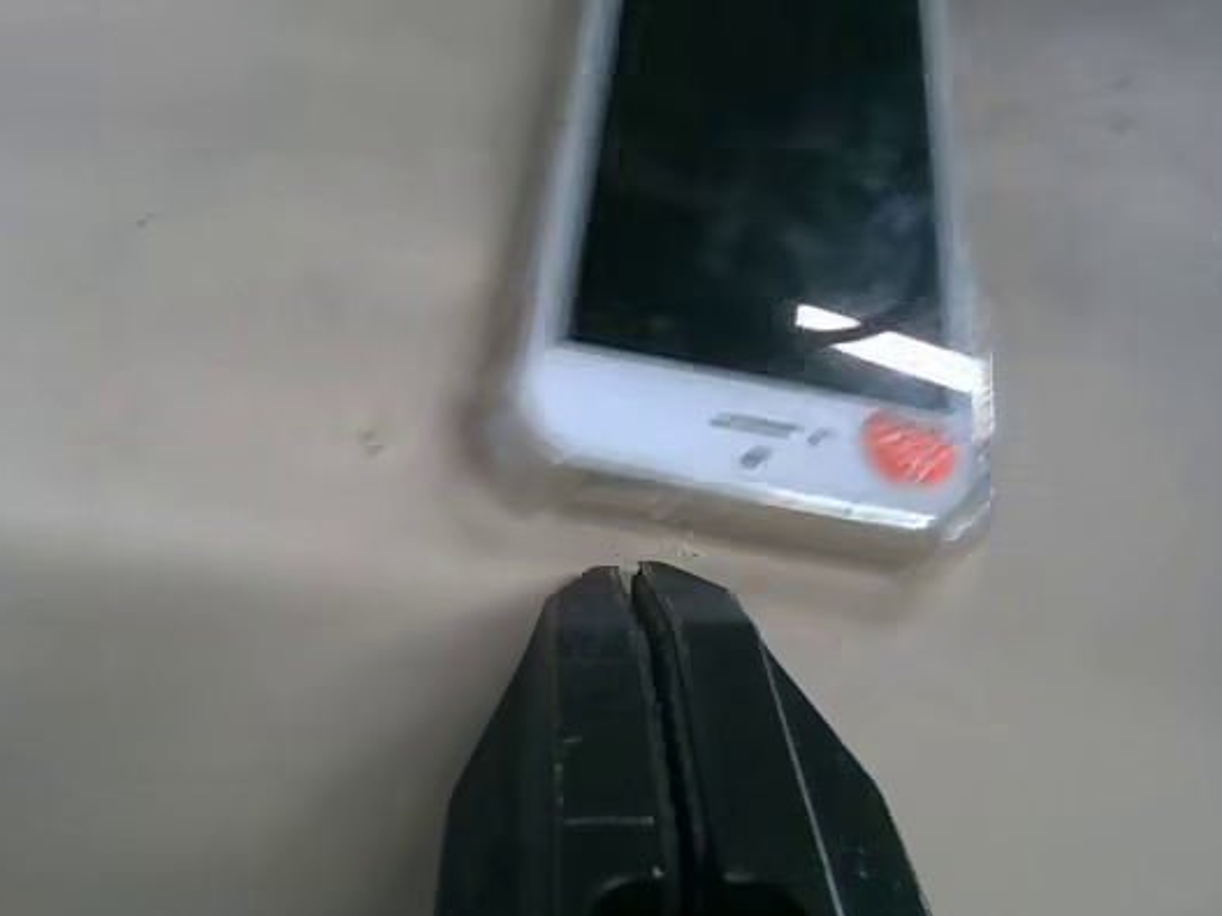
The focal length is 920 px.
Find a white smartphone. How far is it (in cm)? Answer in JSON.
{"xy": [754, 337], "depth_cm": 11.6}
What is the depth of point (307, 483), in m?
0.10
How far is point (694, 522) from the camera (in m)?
0.11
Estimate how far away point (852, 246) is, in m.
0.12
